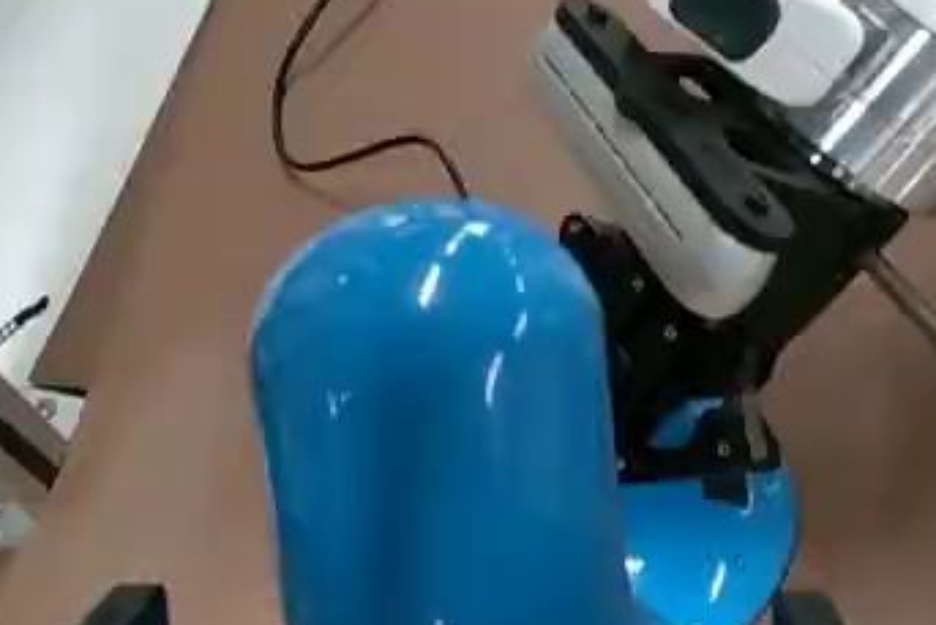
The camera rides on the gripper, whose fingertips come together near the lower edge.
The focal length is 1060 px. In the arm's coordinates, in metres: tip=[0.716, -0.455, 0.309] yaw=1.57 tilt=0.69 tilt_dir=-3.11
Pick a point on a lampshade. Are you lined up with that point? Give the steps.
Lampshade: at (457, 492)
Going straight down, the gripper lands at: (476, 606)
Offset right in the picture ~ 0.000 m
Offset up in the picture ~ 0.007 m
Picture right, in the arm's axes = (cos(yaw), sin(yaw)) = (cos(1.57), sin(1.57)) = (0.001, 1.000)
Picture up, in the arm's axes = (-sin(yaw), cos(yaw)) = (-1.000, 0.001)
Move = offset right * picture right + offset up * picture up = 0.000 * (0.001, 1.000) + 0.007 * (-1.000, 0.001) = (-0.007, 0.000) m
Goal = tip + move = (0.716, -0.455) + (-0.007, 0.000) = (0.709, -0.455) m
Distance to move = sqrt((-0.007)**2 + 0.000**2) = 0.007 m
Lined up (within 0.02 m)? 0.007 < 0.02, so yes
